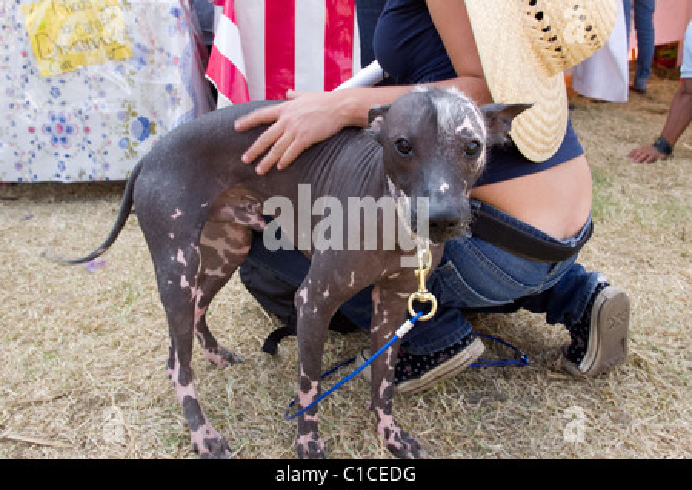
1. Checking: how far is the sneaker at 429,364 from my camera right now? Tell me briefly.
That's 1.41 m.
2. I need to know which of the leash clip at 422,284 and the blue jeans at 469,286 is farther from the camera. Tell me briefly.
The blue jeans is further.
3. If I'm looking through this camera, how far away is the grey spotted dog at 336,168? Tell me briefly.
Close to 1.23 m.
